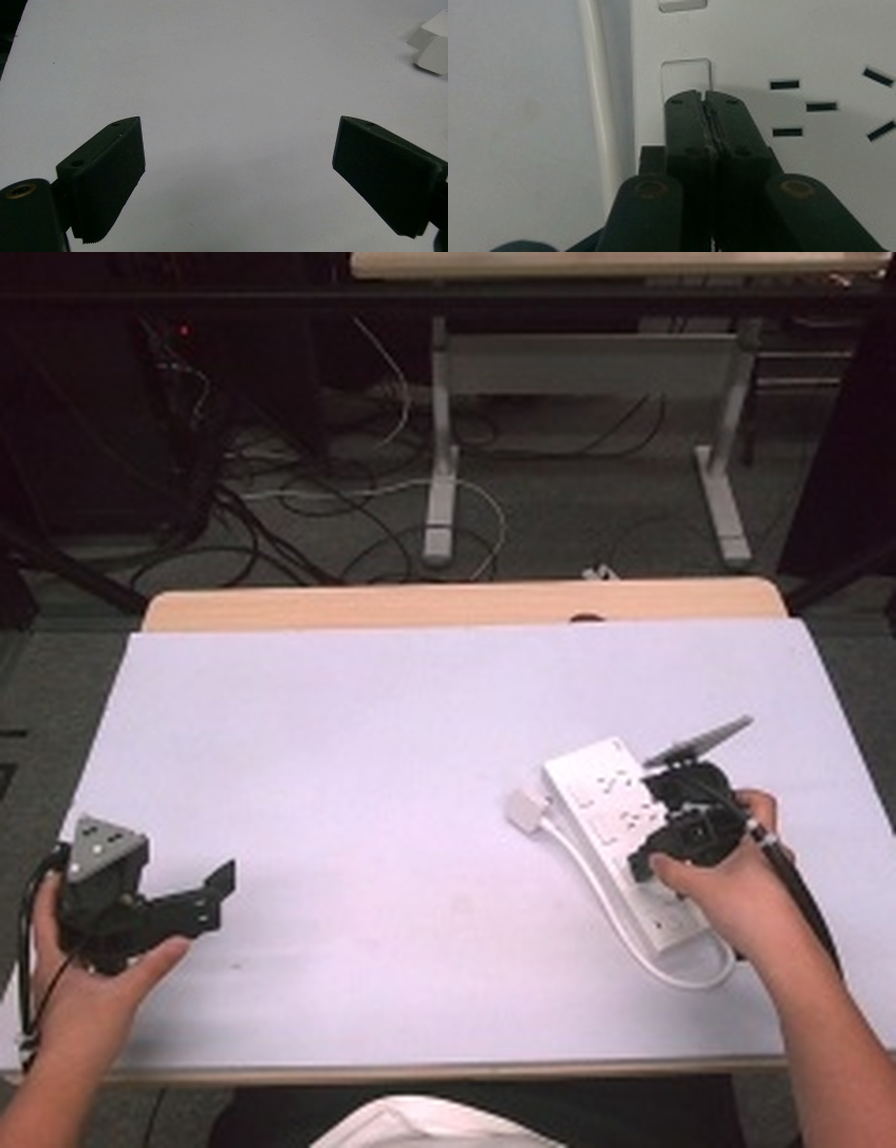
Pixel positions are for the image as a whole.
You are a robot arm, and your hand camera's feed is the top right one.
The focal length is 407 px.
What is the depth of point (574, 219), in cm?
15.0
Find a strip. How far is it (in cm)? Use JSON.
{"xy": [831, 17], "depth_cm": 10.7}
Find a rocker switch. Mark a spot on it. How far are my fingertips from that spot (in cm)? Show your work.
Where the fingertips would meet: pixel (698, 123), depth ≈ 11.2 cm
Rocker switch: pixel (687, 75), depth ≈ 11.6 cm
Ahead = object depth - fingertip depth = 11.6 - 11.2 = 0.4 cm
Right of the fingertips ≈ -0.3 cm
Down from the fingertips ≈ -1.4 cm
Total distance = sqrt(ahead^2 + right^2 + down^2) = sqrt(0.4^2 + (-0.3)^2 + (-1.4)^2) = 1.5 cm
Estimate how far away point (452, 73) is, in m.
0.165
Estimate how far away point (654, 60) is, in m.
0.119
